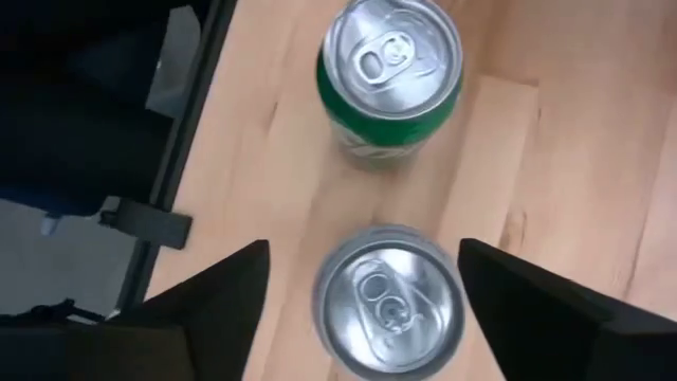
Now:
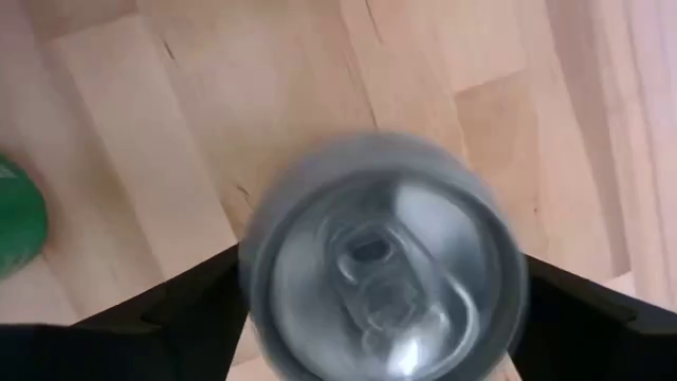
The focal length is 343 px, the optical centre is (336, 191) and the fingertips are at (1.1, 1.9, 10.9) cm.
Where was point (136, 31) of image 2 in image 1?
[528, 96]
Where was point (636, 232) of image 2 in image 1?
out of view
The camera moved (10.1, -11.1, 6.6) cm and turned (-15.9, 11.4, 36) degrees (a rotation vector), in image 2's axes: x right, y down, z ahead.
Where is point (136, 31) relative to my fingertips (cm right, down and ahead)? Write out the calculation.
Match in image 1: (528, 96)
Lens distortion: small
Without the rotation = (528, 96) rotated by (15.9, -11.4, -36) degrees = (345, -90)
Shift in x = 345 - 136 = 209 px
Pixels from centre = 345 - 336 = 9 px
Depth = (focal length × move right - pixels from centre × move ahead) / shift = (343 × 10.1 - 9 × 6.6) / 209 = (3464.3 - 59.4) / 209 = 3404.9 / 209 = 16.3 cm
Right of the camera = (x - centre x) × depth / focal length = (136 - 336) × 16.3 / 343 = -9.5 cm
Down from the camera = (y - centre y) × depth / focal length = (31 - 191) × 16.3 / 343 = -7.6 cm
From the fingertips = (right, down, depth) - fingertips = (-9.5, -7.6, 16.3) - (1.1, 1.9, 10.9) = (-10.6, -9.5, 5.4) cm
Between the fingers? no
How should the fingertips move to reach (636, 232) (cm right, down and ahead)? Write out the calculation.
Match in image 1: out of view, so can't triangulate
Depth ≈ 22.3 cm
Right of the camera ≈ 19.8 cm
Down from the camera ≈ 2.7 cm
From the fingertips = (right, down, depth) - fingertips = (19.8, 2.7, 22.3) - (1.1, 1.9, 10.9) = (18.7, 0.8, 11.4) cm
Between the fingers? no
